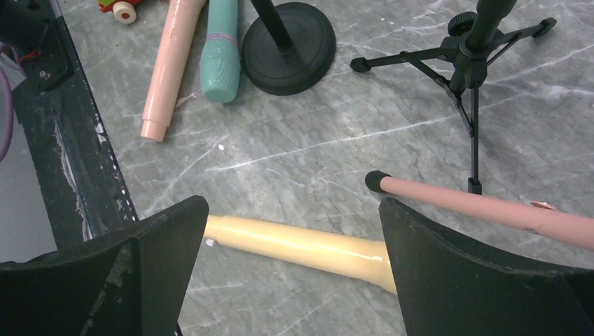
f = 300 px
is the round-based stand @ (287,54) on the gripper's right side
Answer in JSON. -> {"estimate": false}
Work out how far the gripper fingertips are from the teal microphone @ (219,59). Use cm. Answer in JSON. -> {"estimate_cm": 23.4}
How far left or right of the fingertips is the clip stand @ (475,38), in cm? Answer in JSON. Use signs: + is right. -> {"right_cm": 11.9}
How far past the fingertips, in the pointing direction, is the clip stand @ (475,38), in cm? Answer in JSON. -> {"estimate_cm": 11.0}
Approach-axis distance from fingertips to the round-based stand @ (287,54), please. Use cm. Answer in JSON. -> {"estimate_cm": 22.5}
